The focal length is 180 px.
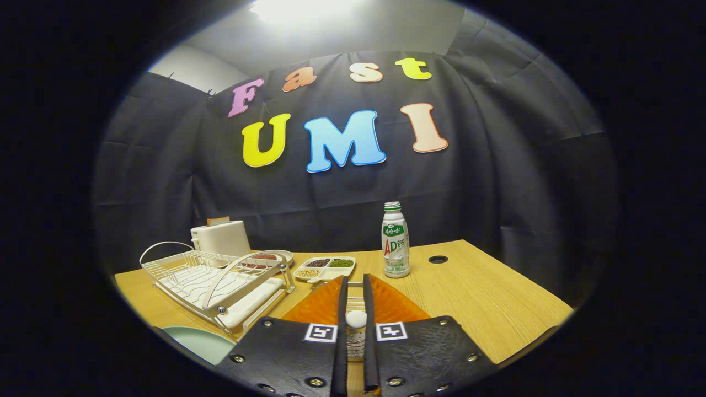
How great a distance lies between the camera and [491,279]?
0.265m

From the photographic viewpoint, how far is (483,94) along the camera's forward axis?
54.0 centimetres

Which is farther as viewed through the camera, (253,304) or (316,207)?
(316,207)

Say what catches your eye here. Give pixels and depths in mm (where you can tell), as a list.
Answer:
- plate [201,342]
- white toaster [221,236]: 465 mm
- bottle [395,240]: 368 mm
- spoon [355,320]
- white dish rack [214,281]: 312 mm
- desk [485,298]: 212 mm

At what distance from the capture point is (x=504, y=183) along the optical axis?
0.562m

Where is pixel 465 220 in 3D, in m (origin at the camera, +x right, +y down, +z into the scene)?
(0.453, 0.073, 0.670)

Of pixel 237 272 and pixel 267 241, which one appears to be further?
pixel 267 241

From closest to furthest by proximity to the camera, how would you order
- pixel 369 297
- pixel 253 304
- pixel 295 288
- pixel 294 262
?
pixel 369 297
pixel 253 304
pixel 295 288
pixel 294 262

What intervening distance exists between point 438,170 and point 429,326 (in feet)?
2.389

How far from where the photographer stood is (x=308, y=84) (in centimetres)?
74.5

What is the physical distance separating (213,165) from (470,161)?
1.318m

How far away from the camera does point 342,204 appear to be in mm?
733

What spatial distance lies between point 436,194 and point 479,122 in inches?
18.77

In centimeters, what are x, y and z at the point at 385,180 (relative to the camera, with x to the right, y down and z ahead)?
(10.8, -11.6, 71.5)

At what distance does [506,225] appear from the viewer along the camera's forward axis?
0.560 meters

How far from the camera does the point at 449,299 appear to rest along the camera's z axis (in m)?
0.247

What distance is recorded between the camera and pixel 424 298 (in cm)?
27.5

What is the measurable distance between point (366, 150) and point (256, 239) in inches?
27.10
